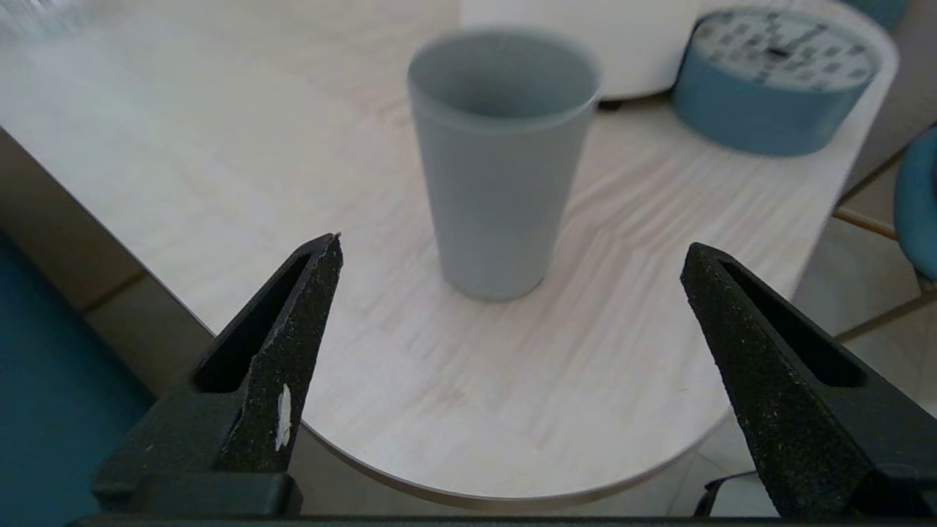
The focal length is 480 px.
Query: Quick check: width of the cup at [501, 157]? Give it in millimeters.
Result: 71 mm
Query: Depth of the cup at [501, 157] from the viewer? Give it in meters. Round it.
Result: 0.19 m
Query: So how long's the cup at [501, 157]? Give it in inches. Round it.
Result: 5 in
